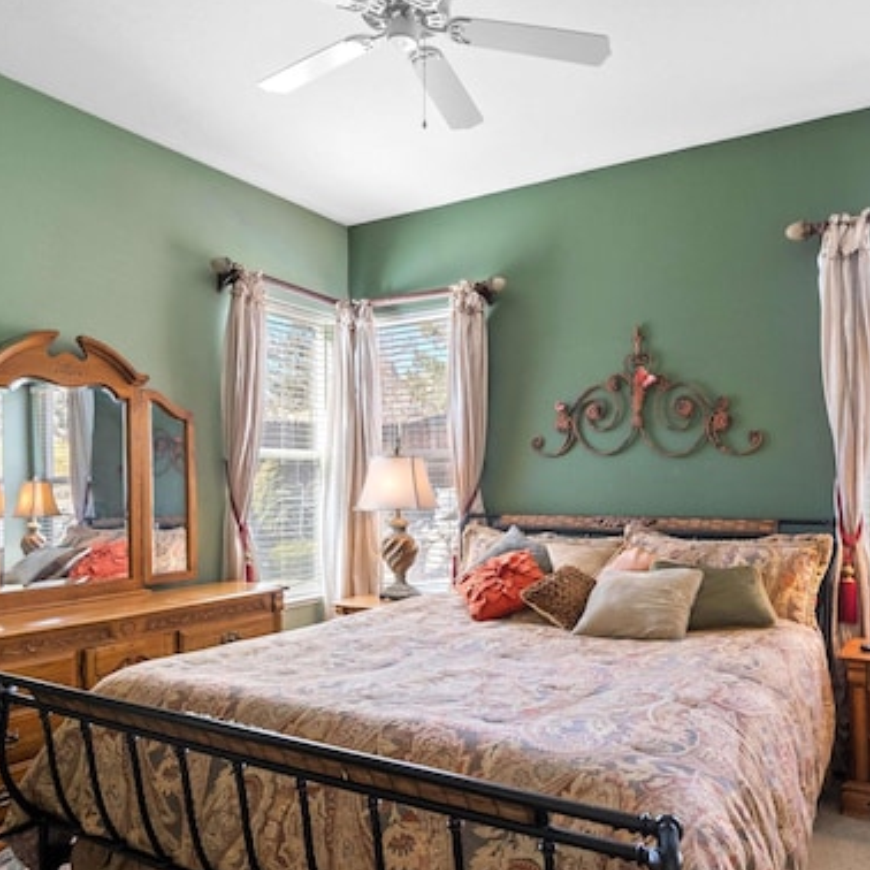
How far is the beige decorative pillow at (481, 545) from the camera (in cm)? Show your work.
Opposite edges: (473, 521), (473, 568)
Actual size ≈ 25.2 cm
Size in the image = 568 - 521 = 47 px
Focal length ≈ 780 px
Depth = focal length × actual size / size in the image = 780 × 25.2 / 47 = 418.2 cm
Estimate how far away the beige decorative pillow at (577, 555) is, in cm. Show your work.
Opposite edges: (542, 541), (622, 541)
Actual size ≈ 37.0 cm
Size in the image = 622 - 542 = 80 px
Depth = focal length × actual size / size in the image = 780 × 37.0 / 80 = 360.8 cm
